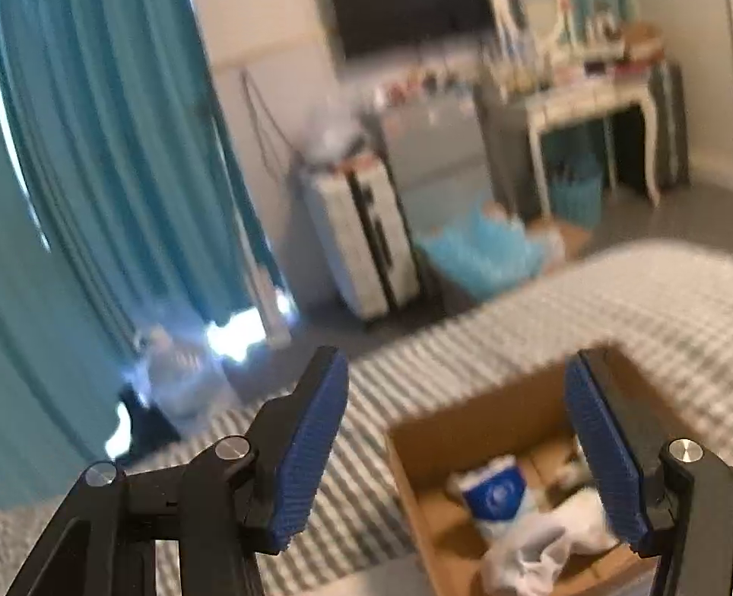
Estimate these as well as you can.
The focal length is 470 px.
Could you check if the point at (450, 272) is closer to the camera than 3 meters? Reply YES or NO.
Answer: YES
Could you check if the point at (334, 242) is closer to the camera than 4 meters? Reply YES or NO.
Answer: YES
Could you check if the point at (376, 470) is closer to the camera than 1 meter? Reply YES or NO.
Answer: YES
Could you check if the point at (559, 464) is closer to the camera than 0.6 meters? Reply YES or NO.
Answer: YES
